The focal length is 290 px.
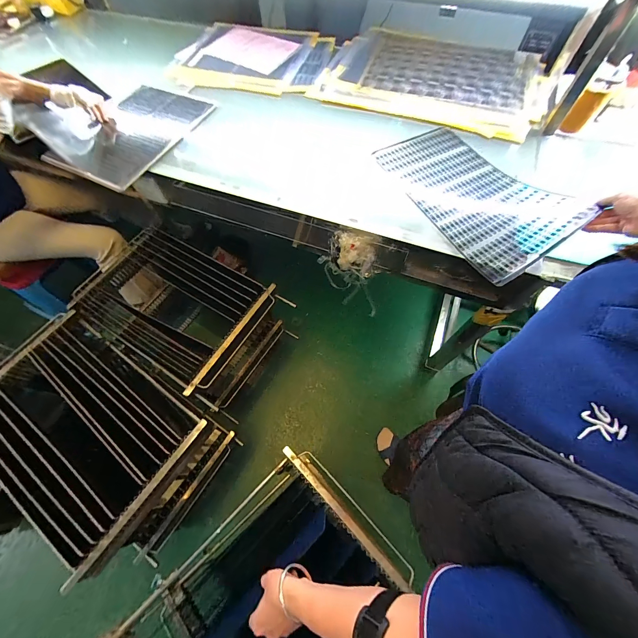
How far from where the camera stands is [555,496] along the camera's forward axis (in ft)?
0.499

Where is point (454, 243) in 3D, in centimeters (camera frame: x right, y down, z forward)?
(30.4, -16.9, 65.6)

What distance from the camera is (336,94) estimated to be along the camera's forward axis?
3.055 ft

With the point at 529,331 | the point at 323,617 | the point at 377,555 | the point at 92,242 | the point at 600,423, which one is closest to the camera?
the point at 600,423

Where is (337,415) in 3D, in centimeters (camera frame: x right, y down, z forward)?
(8.3, 42.8, 129.5)

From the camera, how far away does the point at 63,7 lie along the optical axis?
1469 mm

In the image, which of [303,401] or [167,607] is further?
[303,401]

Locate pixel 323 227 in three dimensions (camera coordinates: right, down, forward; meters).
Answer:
(0.011, -0.235, 0.743)

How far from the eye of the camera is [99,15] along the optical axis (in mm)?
1384

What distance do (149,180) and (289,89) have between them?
0.557 meters

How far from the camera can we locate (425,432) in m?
0.711

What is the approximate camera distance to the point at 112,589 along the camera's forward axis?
1.041 meters

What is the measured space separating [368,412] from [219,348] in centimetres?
76.2

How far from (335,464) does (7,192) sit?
1.621 meters

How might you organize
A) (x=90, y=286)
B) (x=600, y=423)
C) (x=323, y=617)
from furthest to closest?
(x=90, y=286) > (x=323, y=617) > (x=600, y=423)

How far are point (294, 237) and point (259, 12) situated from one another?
1.467 m

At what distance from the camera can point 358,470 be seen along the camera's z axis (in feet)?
3.902

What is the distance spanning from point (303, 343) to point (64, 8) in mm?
2078

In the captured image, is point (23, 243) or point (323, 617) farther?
point (23, 243)

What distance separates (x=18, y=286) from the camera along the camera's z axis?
1.175 m

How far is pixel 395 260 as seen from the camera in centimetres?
74.7

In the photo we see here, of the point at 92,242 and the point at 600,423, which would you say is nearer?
the point at 600,423

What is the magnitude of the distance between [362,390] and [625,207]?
1.039 m
